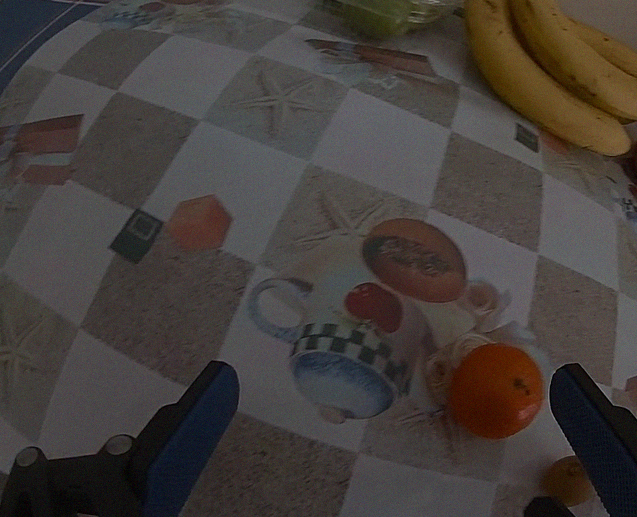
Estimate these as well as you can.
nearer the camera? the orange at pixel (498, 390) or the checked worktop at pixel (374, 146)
The orange.
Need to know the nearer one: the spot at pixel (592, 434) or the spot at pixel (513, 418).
The spot at pixel (592, 434).
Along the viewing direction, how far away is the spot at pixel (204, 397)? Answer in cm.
9.3 centimetres.
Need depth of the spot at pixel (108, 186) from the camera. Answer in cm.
17.4 centimetres.
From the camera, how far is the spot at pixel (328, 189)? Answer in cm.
18.6 centimetres.
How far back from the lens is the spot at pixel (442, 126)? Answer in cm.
21.2 centimetres.
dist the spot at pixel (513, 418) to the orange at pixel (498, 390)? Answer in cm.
1.4 centimetres.
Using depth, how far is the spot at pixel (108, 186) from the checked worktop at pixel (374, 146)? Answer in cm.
14.4 centimetres.
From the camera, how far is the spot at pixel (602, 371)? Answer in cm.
15.8 centimetres.
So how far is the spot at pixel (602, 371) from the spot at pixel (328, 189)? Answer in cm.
17.9 centimetres.
